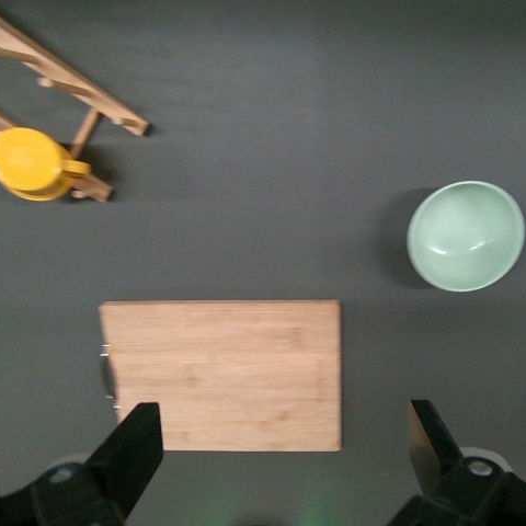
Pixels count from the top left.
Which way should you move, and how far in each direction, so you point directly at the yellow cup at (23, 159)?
29.8 cm left and 15.2 cm up.
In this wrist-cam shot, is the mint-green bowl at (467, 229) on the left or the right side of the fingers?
Right, that's it.
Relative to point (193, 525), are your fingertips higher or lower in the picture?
The fingertips are higher in the picture.
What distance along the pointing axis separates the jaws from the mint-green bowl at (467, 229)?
38.7 cm in the pointing direction.
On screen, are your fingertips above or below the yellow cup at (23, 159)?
The fingertips appear below the yellow cup at (23, 159) in the image.
